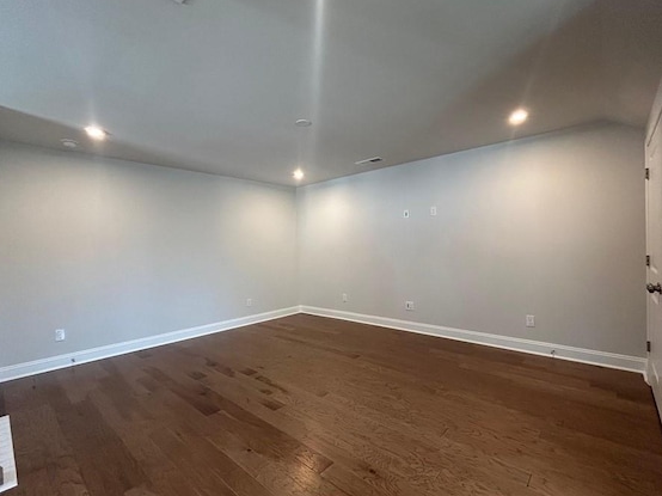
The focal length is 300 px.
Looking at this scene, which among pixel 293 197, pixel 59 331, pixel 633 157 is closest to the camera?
pixel 633 157

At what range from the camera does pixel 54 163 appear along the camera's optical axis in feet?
11.1

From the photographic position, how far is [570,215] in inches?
124

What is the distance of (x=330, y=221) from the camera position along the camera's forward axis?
5.42m

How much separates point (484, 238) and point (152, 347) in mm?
4447

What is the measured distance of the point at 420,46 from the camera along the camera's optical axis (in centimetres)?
182

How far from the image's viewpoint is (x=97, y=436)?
6.67ft

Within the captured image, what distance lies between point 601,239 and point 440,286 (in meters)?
1.74

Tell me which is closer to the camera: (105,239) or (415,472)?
(415,472)

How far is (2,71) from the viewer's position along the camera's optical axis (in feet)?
6.45

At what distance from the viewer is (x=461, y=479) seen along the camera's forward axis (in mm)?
1557

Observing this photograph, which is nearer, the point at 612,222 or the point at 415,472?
the point at 415,472

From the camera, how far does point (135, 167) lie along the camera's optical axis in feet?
13.0

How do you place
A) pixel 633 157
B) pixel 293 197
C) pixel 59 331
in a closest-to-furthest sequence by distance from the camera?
pixel 633 157 < pixel 59 331 < pixel 293 197

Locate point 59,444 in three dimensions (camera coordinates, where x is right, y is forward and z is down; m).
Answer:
(-1.77, 1.97, 1.28)

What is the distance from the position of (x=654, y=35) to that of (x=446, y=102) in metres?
1.19

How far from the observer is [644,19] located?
5.09 feet

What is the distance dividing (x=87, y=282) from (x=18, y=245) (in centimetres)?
70

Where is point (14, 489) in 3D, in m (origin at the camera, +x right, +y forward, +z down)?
(-1.67, 1.59, 1.28)

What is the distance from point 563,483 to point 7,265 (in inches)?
190

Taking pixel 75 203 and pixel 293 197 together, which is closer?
pixel 75 203

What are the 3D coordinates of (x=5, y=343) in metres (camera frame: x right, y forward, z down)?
(-3.25, 3.05, 0.96)

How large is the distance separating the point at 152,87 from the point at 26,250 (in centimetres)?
243
